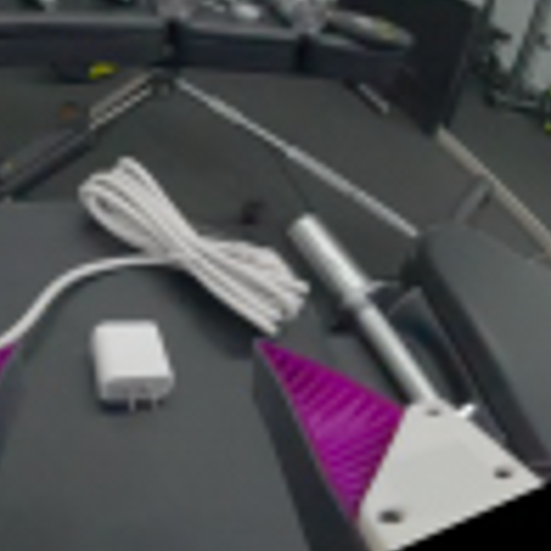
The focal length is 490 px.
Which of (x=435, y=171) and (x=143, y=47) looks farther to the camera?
(x=435, y=171)

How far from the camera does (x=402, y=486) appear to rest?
9.1 centimetres

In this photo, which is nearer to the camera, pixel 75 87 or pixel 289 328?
pixel 289 328

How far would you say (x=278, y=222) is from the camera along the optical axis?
1.460m

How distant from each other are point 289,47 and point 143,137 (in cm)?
93.7

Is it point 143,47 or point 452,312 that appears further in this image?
point 143,47

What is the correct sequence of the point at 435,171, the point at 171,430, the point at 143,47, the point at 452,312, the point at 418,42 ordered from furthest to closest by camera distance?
the point at 418,42 → the point at 435,171 → the point at 143,47 → the point at 452,312 → the point at 171,430

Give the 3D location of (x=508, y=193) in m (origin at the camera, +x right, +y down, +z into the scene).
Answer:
(1.112, -0.303, 2.089)

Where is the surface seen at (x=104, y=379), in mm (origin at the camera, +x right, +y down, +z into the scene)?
(-99, 66, 283)

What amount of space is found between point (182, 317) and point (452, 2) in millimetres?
2366

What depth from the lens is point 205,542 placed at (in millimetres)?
250

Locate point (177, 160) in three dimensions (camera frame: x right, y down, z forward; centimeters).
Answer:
(-31.8, -37.6, 155.8)

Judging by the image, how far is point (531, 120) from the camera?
10.765 ft

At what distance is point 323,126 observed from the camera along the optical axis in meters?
2.088

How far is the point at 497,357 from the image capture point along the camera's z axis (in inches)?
17.15

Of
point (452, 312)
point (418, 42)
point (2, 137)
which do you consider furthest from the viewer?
point (418, 42)

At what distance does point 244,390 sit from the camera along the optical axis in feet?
1.105

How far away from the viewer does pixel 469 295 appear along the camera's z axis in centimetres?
49.3

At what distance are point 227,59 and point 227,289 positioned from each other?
55.8 centimetres

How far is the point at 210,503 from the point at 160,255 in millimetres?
195

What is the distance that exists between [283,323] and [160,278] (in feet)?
0.351

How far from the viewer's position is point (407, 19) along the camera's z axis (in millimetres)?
2356

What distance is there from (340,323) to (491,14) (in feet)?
16.522
